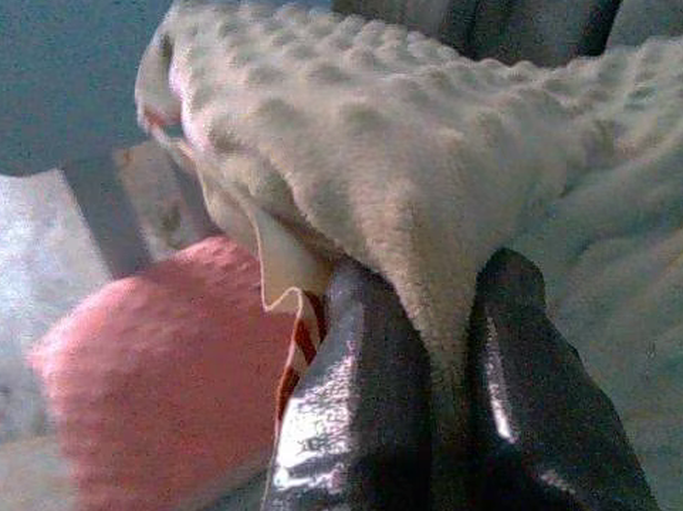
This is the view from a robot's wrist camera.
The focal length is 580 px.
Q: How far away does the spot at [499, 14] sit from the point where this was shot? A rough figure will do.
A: 0.92 m or so.
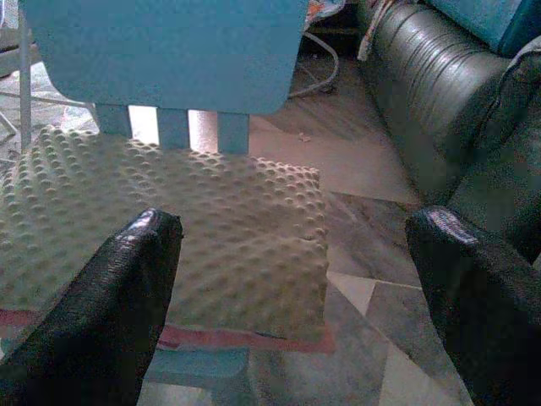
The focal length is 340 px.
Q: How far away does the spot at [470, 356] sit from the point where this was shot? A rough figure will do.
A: 0.07 m or so.
